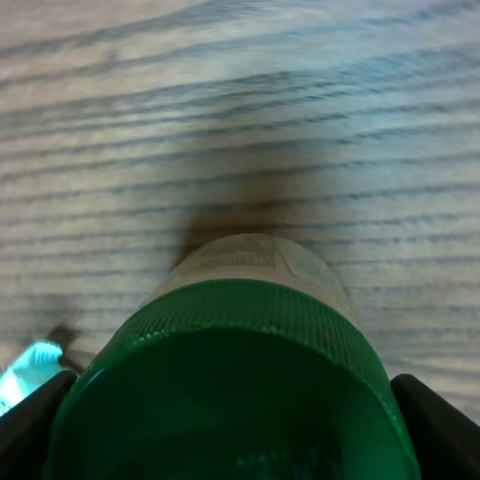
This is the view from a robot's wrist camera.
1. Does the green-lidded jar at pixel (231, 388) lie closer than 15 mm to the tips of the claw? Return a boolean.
false
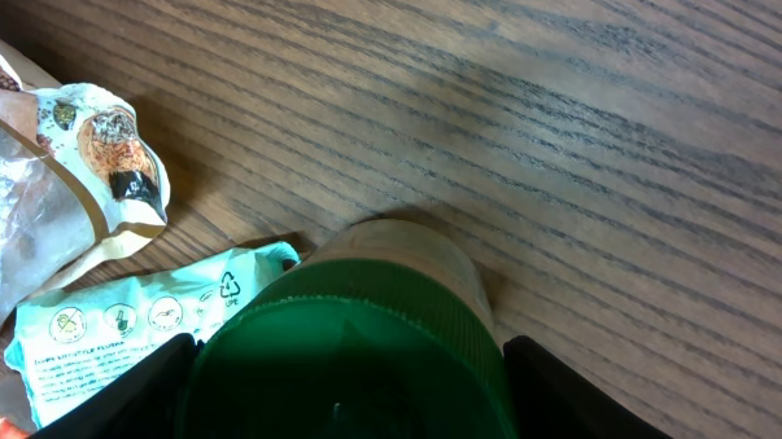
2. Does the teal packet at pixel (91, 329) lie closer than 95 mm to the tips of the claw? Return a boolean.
false
